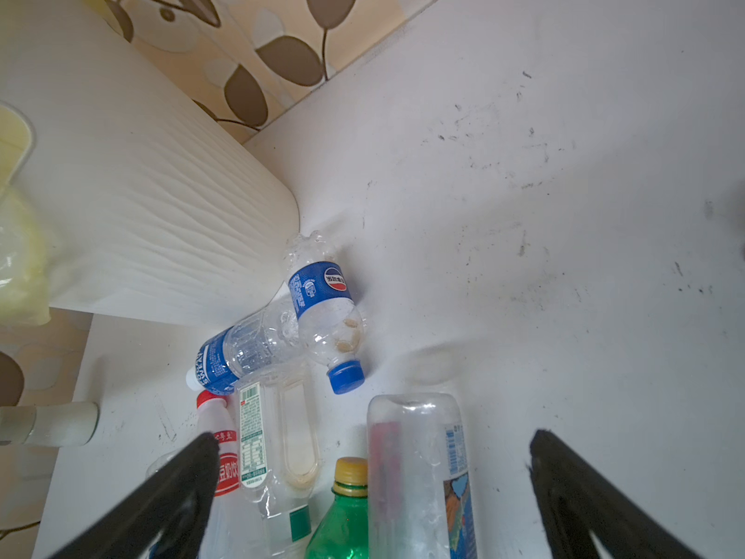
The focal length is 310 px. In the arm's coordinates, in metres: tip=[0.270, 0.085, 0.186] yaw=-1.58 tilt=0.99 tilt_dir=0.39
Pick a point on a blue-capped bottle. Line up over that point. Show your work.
Blue-capped bottle: at (325, 310)
Where the gripper would land: (493, 436)
Gap right in the picture ≈ -0.123 m
Gap up in the picture ≈ 0.095 m
Picture right, in the arm's axes = (cos(yaw), sin(yaw)) = (cos(-1.58), sin(-1.58)) = (-0.009, -1.000)
Picture up, in the arm's axes = (-sin(yaw), cos(yaw)) = (1.000, -0.009)
Move = gap right * picture right + gap up * picture up = -0.123 * (-0.009, -1.000) + 0.095 * (1.000, -0.009) = (0.096, 0.122) m
Goal = tip + move = (0.270, 0.085) + (0.096, 0.122) = (0.366, 0.207) m
Length of the move = sqrt(0.096^2 + 0.122^2) = 0.155 m
Lined up already (within 0.02 m)? 0.155 >= 0.02, so no
